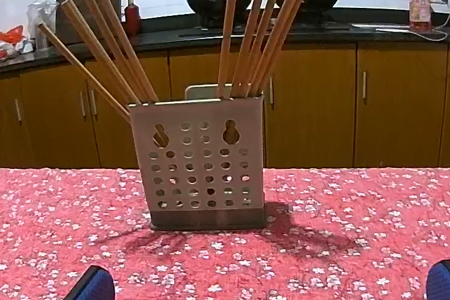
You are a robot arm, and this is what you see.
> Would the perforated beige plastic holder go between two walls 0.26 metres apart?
yes
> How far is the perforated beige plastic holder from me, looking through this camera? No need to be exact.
I'd estimate 0.36 metres.
